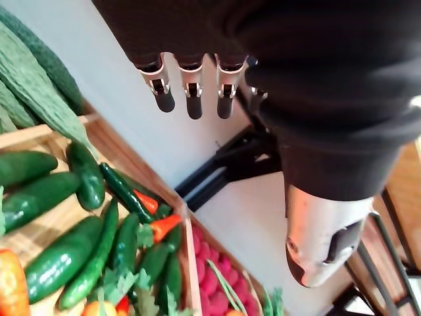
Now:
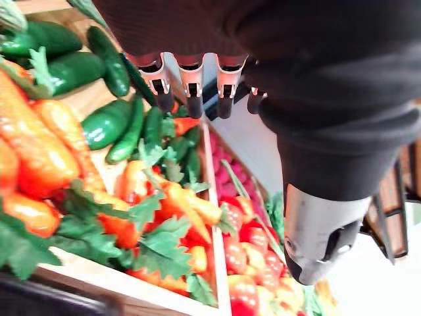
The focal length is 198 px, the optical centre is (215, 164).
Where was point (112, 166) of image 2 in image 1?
[65, 312]
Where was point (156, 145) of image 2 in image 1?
[126, 268]
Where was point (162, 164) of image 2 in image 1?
[134, 293]
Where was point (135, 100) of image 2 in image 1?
[109, 211]
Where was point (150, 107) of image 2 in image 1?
[127, 213]
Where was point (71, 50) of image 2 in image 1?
[42, 173]
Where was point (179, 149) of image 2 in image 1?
[156, 263]
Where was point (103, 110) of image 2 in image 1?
[63, 241]
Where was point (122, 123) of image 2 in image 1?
[86, 250]
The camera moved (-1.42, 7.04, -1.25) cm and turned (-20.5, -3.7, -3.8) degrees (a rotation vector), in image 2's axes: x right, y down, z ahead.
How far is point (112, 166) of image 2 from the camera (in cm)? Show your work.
Match in image 1: (65, 312)
Lens distortion: small
Corrected for the turn = (65, 312) rotated by (20.5, 3.7, 3.8) degrees = (100, 211)
Disparity in y = 211 − 166 = 45 px
Pixels from centre = 211 − 164 = 47 px
Depth = (focal length × move down − pixels from centre × move ahead) / disparity = (198 × 7.04 − 47 × (-1.25)) / 45 = (1393.92 − (-58.75)) / 45 = 1452.67 / 45 = 32.3 cm
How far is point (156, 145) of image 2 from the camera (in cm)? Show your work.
Match in image 1: (126, 268)
Lens distortion: small
Corrected for the turn = (126, 268) rotated by (20.5, 3.7, 3.8) degrees = (146, 183)
Disparity in y = 183 − 145 = 38 px
Pixels from centre = 183 − 164 = 19 px
Depth = (focal length × move down − pixels from centre × move ahead) / disparity = (198 × 7.04 − 19 × (-1.25)) / 38 = (1393.92 − (-23.75)) / 38 = 1417.67 / 38 = 37.3 cm
